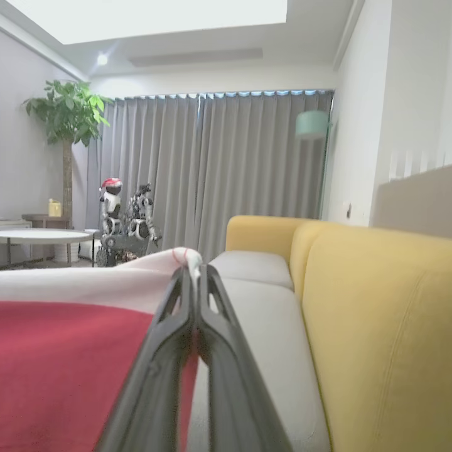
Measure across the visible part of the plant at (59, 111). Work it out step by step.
True size: about 75.9 cm
Endpoints: (26, 110), (101, 114)
Size in the image = sqrt((101 - 26)^2 + (114 - 110)^2) = 75 px
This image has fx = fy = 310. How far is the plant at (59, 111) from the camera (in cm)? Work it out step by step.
Depth = focal length * true size / size in the image = 310 * 75.9 / 75 = 313.7 cm
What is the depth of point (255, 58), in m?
3.404
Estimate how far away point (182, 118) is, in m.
3.828
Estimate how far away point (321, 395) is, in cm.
70.0
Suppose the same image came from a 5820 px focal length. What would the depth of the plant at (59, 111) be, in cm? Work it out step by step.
Depth = focal length * true size / size in the image = 5820 * 75.9 / 75 = 5889.8 cm
